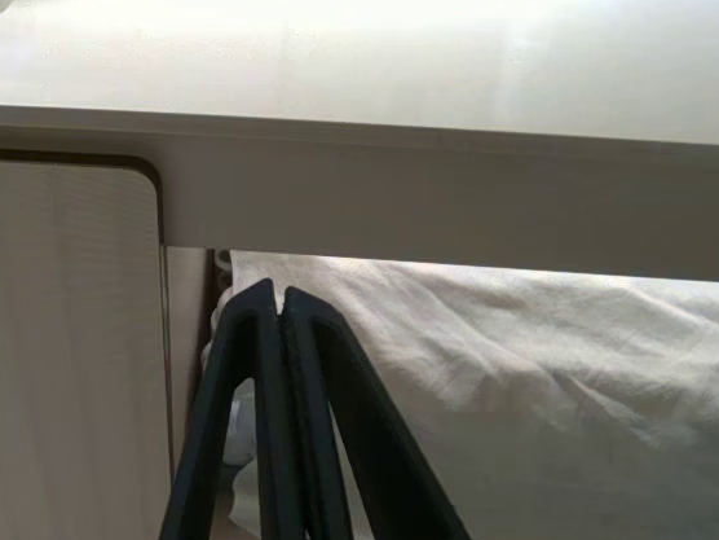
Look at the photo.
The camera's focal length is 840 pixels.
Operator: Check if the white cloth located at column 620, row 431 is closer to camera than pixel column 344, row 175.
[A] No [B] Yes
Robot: [A]
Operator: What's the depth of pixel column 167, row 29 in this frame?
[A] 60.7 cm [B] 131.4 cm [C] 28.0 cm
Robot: [A]
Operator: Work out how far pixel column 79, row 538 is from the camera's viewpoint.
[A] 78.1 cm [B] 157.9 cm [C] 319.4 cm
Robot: [A]
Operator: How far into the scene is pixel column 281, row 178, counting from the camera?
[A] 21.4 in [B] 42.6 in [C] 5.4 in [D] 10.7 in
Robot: [A]
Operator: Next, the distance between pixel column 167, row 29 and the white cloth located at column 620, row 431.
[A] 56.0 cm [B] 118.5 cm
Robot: [A]
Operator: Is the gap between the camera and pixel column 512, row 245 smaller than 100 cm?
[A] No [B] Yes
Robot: [B]
